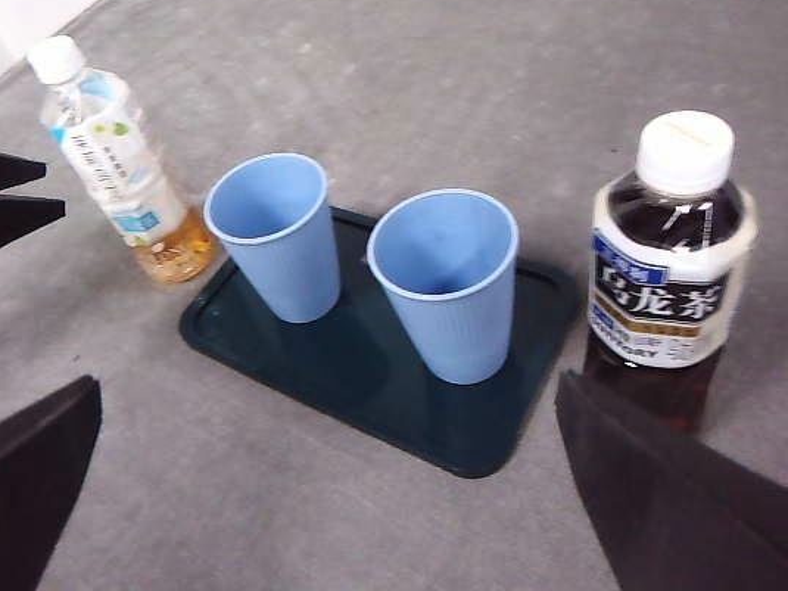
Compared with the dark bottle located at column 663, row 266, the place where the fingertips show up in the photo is lower.
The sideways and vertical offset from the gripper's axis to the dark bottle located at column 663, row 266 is 12.9 centimetres to the right and 3.2 centimetres down.
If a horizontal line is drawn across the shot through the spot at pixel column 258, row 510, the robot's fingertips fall above it.
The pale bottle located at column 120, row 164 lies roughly 36.4 centimetres from the fingertips.
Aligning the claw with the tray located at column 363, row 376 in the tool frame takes 2.3 centimetres to the right and 17.7 centimetres down.
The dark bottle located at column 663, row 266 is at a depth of 25.8 centimetres.
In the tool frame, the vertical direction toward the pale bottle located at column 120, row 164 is down.
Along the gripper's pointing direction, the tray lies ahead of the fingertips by 27.6 centimetres.
